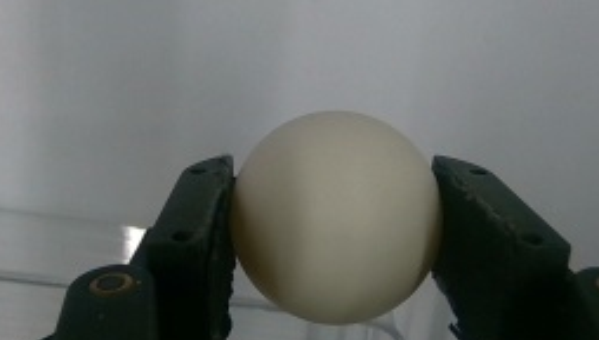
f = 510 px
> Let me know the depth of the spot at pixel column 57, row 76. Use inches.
9.7
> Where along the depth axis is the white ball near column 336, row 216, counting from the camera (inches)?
3.0
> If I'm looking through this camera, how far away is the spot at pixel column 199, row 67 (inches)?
9.4
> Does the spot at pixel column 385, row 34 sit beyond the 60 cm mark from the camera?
No
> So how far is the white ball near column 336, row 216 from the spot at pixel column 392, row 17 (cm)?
17.2
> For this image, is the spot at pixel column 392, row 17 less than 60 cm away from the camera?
Yes
